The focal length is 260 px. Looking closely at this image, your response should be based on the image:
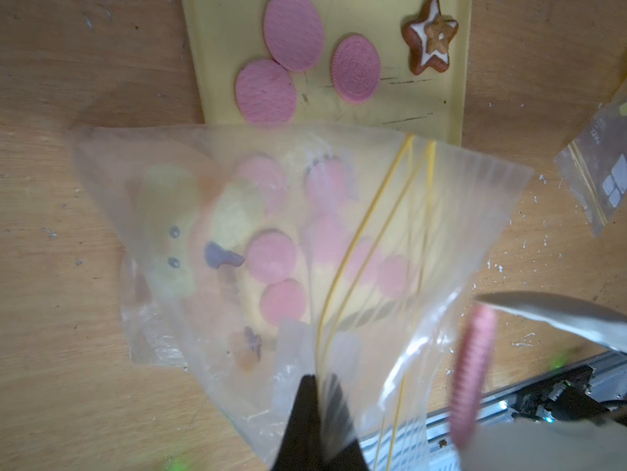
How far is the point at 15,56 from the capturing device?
0.145 meters

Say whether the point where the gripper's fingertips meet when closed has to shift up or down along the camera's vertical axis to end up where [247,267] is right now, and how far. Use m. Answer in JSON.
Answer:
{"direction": "up", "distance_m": 0.028}

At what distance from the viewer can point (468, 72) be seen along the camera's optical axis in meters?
0.253

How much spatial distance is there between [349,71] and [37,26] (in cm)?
19.1

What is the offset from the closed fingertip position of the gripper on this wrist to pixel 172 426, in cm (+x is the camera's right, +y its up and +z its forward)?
(-12.7, -10.7, 13.9)

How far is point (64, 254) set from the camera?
6.87 inches

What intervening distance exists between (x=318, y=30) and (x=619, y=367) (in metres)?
0.884

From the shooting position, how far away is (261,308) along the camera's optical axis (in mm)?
226

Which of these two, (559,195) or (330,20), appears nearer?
(330,20)

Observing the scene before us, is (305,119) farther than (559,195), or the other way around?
(559,195)

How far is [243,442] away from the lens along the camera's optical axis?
0.266 meters

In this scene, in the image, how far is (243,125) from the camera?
0.628 ft

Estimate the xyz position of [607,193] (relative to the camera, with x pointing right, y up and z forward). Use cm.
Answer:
(43.9, 5.9, 39.0)

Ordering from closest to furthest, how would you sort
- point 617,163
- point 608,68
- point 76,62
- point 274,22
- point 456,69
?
point 76,62, point 274,22, point 456,69, point 608,68, point 617,163

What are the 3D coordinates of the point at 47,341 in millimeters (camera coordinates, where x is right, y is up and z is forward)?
(-185, -69, 183)

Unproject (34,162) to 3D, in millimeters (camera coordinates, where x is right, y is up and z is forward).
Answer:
(-166, 41, 158)

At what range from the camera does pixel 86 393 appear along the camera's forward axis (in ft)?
0.660

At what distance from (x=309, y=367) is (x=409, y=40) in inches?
11.00

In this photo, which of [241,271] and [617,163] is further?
[617,163]

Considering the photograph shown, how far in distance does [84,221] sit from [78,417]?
147mm

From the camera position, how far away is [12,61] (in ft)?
0.476

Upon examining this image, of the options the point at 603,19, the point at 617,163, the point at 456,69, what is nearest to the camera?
the point at 456,69

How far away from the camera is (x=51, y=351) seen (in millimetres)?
186

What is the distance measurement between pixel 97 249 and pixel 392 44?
26.6cm

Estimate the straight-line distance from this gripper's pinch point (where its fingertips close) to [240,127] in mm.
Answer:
165

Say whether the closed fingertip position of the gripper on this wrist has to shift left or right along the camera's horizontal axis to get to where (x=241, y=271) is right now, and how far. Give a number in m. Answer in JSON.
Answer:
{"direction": "left", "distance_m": 0.057}

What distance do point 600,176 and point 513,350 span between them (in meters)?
0.267
